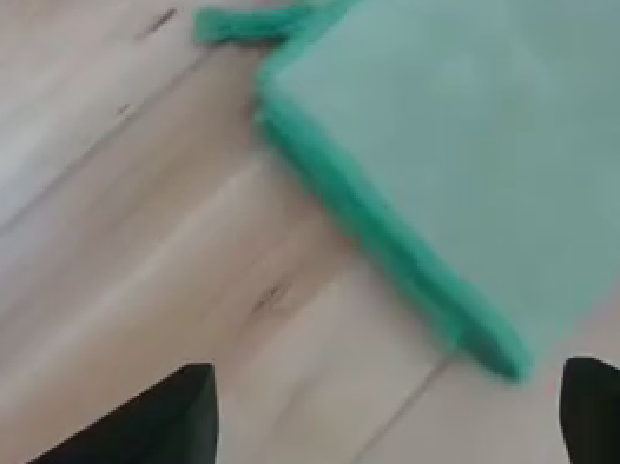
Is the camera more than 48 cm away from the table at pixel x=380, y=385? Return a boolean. False
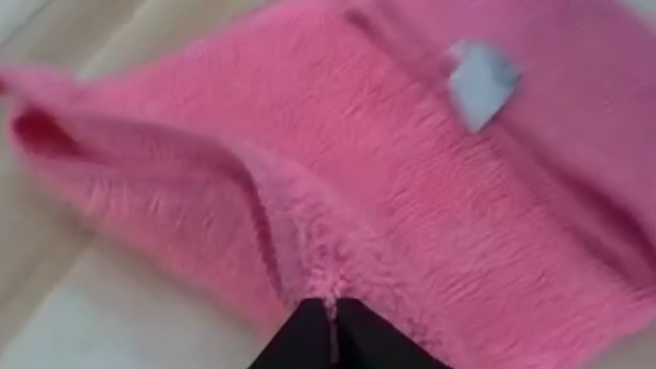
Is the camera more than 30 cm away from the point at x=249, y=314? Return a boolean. False
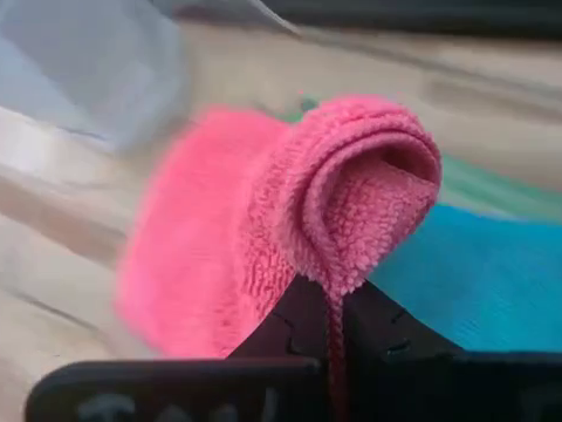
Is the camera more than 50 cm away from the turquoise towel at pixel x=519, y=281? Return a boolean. False
